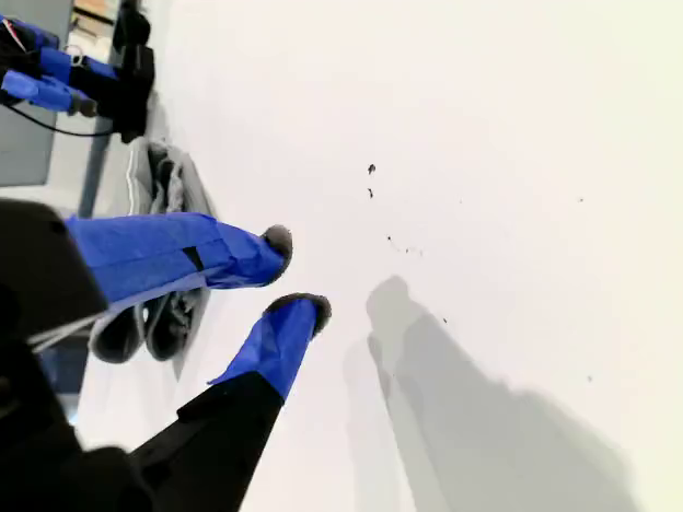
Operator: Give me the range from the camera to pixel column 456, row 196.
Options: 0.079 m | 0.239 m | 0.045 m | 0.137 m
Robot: 0.137 m
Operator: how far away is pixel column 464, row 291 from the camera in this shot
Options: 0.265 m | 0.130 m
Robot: 0.130 m
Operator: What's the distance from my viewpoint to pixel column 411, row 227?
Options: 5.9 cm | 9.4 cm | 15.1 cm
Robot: 15.1 cm
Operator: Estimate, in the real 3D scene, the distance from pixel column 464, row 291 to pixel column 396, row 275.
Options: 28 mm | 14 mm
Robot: 28 mm
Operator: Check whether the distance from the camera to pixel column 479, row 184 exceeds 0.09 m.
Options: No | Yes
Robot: Yes
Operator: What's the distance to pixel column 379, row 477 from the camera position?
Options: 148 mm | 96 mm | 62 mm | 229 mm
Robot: 148 mm
